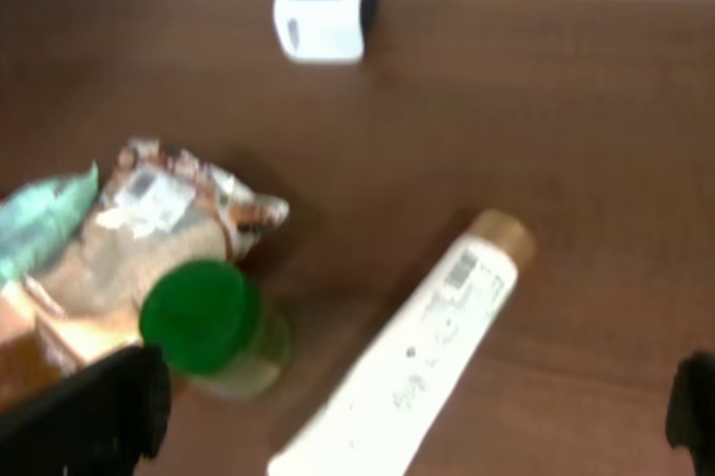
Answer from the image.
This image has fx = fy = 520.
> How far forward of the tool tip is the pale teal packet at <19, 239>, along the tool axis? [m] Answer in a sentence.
Depth-wise, along the approach, the pale teal packet at <19, 239> lies in front of the fingers by 0.280 meters.
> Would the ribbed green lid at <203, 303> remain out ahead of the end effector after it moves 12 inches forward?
no
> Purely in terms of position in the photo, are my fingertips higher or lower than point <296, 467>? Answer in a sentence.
The fingertips are higher in the photo.
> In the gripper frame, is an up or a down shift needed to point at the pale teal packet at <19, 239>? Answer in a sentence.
For pointing at the pale teal packet at <19, 239>, the required vertical shift in the gripper frame is down.
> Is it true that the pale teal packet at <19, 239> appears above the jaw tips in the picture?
Yes.
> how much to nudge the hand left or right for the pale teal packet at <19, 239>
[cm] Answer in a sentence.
The horizontal offset in the image from the tool tip to the pale teal packet at <19, 239> is 31.5 centimeters left.
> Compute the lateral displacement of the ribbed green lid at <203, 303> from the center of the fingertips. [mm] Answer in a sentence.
The lateral move that lines the hand up with the ribbed green lid at <203, 303> is 124 millimeters left.
